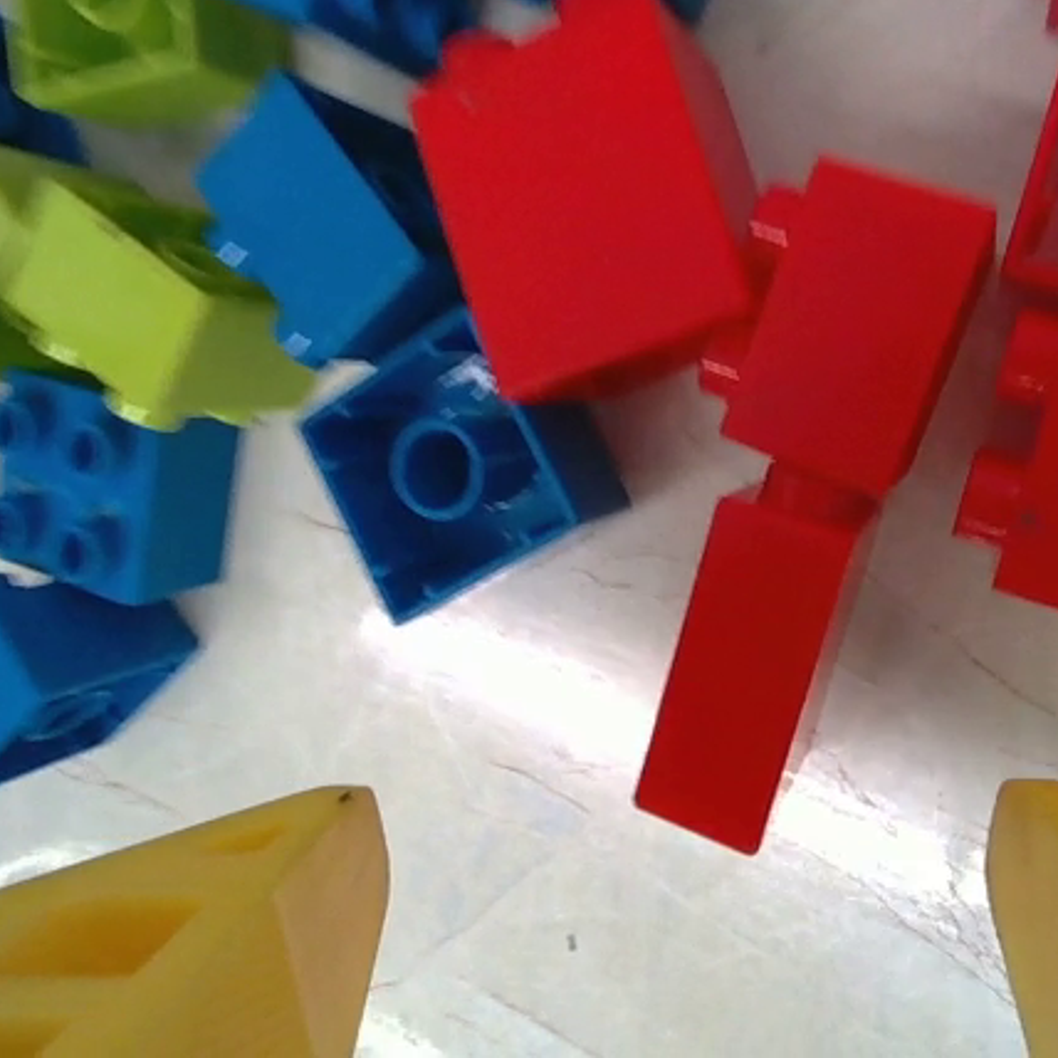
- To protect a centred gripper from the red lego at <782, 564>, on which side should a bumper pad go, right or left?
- Right.
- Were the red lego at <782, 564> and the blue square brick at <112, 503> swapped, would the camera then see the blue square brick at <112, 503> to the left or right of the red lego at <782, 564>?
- Right.
